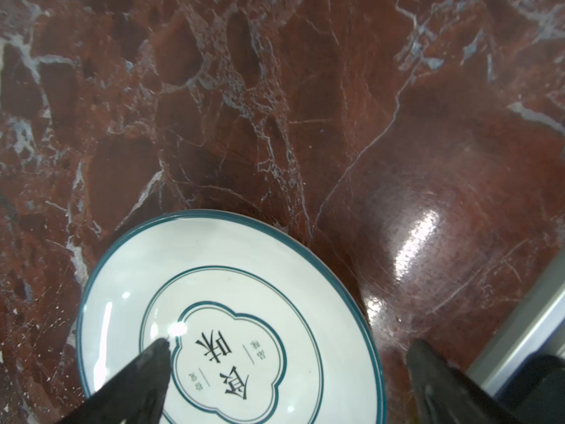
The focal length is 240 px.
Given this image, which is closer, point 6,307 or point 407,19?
point 407,19

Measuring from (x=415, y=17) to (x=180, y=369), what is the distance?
25.5cm

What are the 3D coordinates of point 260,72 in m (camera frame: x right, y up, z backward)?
(-0.013, 0.077, -0.143)

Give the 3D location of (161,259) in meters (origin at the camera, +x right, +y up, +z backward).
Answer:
(-0.079, -0.029, -0.157)

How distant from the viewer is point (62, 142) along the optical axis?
0.584 ft

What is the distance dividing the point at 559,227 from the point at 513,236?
2.1 centimetres

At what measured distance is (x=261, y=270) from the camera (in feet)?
0.49

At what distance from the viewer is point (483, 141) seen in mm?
123

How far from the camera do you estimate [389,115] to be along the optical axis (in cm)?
13.1

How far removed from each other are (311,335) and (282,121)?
125 mm

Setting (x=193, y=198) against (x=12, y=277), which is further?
(x=12, y=277)

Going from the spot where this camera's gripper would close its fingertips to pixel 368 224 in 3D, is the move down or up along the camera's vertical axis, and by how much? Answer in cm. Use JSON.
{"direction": "up", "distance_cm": 4.4}

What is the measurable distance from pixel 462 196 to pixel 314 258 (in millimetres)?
87

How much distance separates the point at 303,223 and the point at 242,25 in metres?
0.12

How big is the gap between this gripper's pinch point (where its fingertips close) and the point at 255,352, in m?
0.08

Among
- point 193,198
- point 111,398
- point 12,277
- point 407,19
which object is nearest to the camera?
point 111,398

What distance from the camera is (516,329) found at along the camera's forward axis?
0.424ft

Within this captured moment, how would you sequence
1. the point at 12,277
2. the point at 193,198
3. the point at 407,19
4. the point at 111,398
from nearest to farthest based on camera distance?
the point at 111,398 < the point at 407,19 < the point at 193,198 < the point at 12,277

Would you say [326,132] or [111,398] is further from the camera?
[326,132]

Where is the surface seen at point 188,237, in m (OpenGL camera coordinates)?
(-0.058, -0.015, -0.148)

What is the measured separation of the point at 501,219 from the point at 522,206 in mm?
11

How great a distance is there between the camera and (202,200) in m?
0.16

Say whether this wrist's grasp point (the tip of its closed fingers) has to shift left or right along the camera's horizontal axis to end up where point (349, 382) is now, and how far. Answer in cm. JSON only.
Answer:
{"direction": "right", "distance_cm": 3.7}

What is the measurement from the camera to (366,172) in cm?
13.7

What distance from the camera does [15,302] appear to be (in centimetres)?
20.8

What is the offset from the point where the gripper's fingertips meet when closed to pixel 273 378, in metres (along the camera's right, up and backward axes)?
(-0.009, -0.055, -0.067)

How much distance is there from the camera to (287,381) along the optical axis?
159mm
